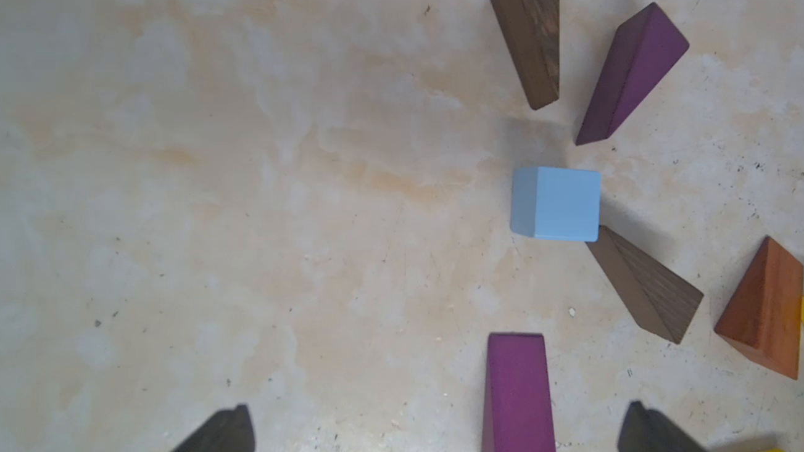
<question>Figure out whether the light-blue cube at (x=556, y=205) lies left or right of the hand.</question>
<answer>That's right.</answer>
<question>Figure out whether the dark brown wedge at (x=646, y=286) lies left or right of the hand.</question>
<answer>That's right.</answer>
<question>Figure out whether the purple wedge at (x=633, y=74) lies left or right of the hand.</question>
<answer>That's right.</answer>
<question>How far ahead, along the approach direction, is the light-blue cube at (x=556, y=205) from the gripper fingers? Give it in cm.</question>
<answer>Still 9.4 cm.</answer>
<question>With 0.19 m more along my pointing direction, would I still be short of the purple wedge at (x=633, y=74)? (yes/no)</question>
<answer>No.</answer>
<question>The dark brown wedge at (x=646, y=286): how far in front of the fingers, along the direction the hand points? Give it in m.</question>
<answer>Estimated 0.085 m.</answer>
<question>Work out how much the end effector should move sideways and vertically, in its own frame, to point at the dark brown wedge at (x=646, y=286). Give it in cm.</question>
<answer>Move 9.9 cm to the right and 3.3 cm down.</answer>
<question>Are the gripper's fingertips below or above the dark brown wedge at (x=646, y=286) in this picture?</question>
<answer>The gripper's fingertips appear below the dark brown wedge at (x=646, y=286) in the picture.</answer>
